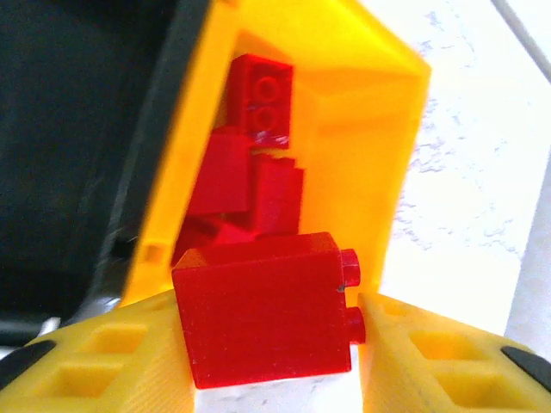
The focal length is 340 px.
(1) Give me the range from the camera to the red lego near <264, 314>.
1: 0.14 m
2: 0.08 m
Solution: 2
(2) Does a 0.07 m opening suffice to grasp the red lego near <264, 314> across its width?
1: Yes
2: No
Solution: 1
